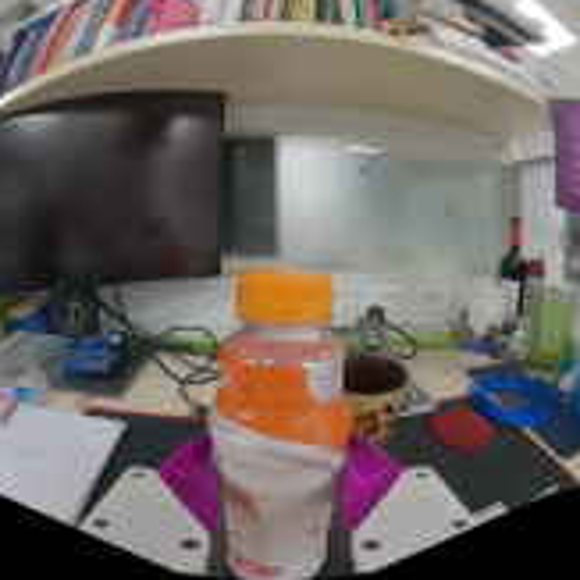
distance from camera to the dark cup at pixel [375, 375] (inches): 11.6
distance from camera to the surface at [112, 361] (inches): 16.5
distance from camera to the upright orange-capped bottle at pixel [282, 421] (inches): 3.7
distance from camera to the surface at [133, 108] (inches): 15.0
distance from camera to the surface at [357, 261] (inches): 23.1
distance from camera to the surface at [503, 257] (inches): 21.5
depth to the surface at [76, 311] (inches): 19.0
